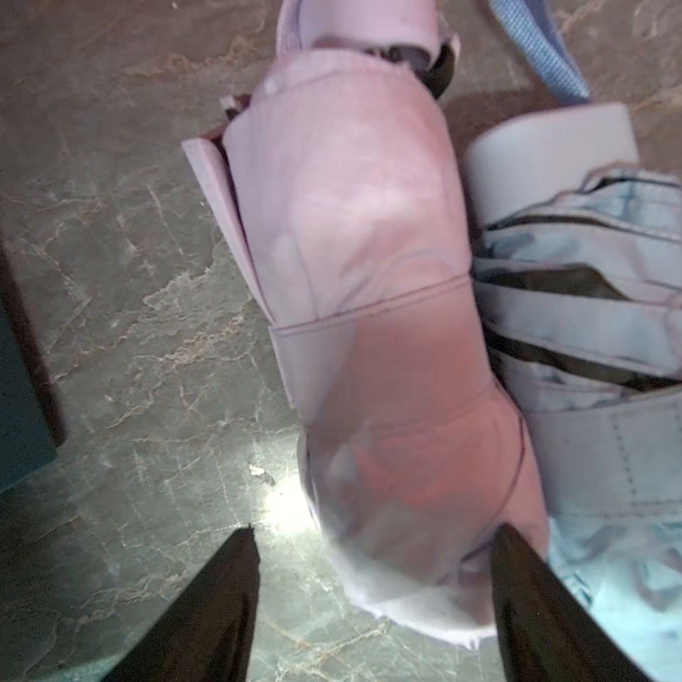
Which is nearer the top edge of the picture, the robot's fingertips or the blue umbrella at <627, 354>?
The blue umbrella at <627, 354>

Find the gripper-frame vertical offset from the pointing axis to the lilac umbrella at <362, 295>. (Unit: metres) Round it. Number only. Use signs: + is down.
-0.05

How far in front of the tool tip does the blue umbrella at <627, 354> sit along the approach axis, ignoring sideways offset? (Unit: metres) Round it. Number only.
0.02

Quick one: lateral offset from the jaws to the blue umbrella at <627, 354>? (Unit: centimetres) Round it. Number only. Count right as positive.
+6

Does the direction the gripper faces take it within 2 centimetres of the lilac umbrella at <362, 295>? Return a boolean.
False

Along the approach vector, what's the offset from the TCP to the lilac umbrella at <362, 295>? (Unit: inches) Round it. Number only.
1

